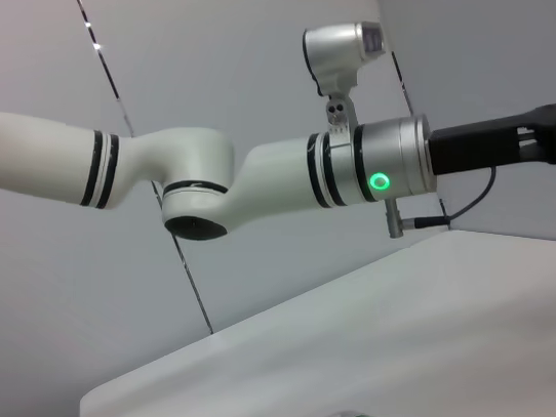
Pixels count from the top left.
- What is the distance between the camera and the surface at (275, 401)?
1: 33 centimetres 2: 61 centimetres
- 2
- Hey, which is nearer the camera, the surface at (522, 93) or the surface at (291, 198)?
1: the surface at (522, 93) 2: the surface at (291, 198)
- 2
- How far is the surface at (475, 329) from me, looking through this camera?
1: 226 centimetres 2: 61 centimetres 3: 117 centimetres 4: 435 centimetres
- 2
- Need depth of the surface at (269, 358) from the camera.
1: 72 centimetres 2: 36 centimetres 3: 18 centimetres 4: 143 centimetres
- 1
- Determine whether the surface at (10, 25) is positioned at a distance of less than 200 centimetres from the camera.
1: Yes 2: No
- 1
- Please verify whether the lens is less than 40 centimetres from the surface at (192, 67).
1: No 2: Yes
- 1
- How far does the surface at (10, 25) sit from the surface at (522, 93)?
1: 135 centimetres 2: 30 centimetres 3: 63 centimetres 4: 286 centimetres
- 3
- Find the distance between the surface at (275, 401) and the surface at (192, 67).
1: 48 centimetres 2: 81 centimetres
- 1
